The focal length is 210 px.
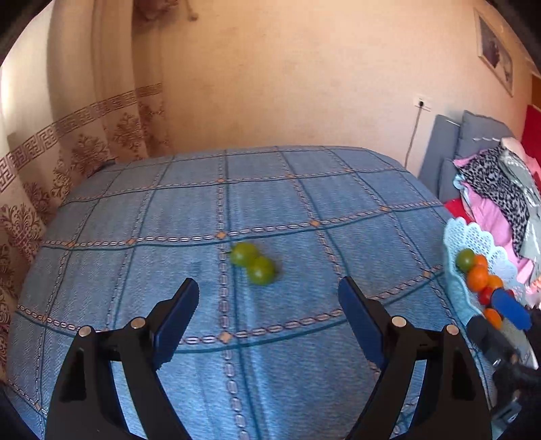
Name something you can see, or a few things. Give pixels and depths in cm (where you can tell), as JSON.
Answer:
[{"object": "blue checked tablecloth", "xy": [304, 190], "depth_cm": 33.8}, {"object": "basket", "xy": [473, 237]}, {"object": "patterned curtain", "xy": [85, 142]}]

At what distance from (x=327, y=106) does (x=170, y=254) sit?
1060mm

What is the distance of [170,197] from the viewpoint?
0.308m

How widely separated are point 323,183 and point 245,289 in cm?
23.9

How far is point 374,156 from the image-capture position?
47.1 cm

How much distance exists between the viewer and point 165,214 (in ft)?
0.911

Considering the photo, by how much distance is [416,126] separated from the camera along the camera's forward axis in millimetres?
1013

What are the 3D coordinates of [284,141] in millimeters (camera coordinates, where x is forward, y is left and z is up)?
(1057, -92, 444)

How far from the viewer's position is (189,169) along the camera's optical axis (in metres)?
0.386

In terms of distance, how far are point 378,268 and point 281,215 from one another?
0.488 ft

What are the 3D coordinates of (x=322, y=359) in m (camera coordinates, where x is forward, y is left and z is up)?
(0.152, -0.049, -0.121)

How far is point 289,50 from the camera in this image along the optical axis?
2.400 feet

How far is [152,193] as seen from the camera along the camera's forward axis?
0.313 metres

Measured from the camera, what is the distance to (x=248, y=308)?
0.191 metres

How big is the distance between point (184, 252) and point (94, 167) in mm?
484

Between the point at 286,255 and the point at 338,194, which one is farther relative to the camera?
the point at 338,194

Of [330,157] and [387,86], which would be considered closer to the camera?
[330,157]

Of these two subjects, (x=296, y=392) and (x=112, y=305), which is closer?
(x=296, y=392)
